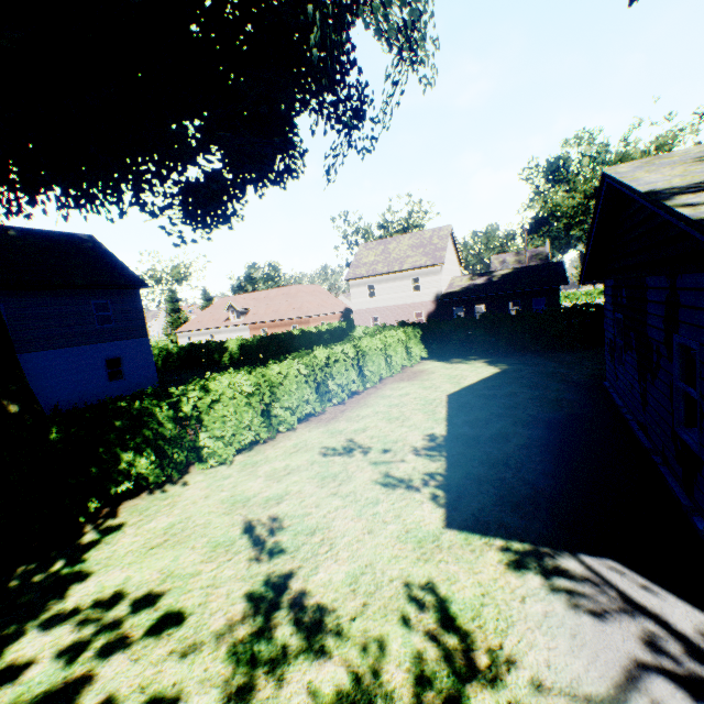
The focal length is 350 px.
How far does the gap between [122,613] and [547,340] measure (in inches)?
818

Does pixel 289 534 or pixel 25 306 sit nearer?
pixel 289 534

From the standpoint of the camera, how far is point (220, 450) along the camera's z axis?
359 inches

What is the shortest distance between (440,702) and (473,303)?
3324 centimetres

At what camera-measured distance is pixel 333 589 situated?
15.6 feet

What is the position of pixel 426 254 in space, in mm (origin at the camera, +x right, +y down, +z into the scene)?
(7646, -10025, 36250)

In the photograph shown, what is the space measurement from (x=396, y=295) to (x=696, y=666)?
115 feet

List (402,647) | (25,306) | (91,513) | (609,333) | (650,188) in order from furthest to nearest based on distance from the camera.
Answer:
(25,306)
(609,333)
(91,513)
(650,188)
(402,647)

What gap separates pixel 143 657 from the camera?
4.11 meters

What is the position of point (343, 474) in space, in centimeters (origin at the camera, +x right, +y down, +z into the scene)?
(-19, 280, 802)

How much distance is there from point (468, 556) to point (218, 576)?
12.1 ft

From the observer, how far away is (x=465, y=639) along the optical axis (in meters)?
3.84

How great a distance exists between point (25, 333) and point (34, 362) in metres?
1.53

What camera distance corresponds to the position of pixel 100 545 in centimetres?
647

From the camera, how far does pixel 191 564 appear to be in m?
5.61

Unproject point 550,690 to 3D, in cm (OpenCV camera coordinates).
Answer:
(184, 313, 326)

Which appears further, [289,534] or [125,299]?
[125,299]

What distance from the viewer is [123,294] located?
893 inches

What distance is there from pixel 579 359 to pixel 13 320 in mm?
28072

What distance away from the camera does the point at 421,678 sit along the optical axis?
3.50m

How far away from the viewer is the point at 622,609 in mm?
3953

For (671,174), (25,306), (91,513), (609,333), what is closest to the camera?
(671,174)
